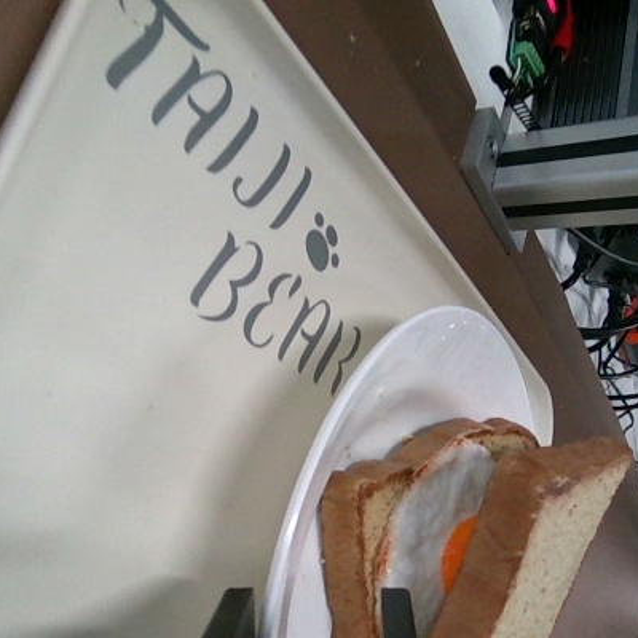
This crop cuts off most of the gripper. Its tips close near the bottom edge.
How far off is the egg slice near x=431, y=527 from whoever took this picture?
22.9cm

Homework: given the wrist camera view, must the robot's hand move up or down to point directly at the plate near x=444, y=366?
Up

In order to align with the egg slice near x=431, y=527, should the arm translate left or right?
Right

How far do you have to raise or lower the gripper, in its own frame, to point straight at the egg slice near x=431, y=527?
Up by 0.6cm

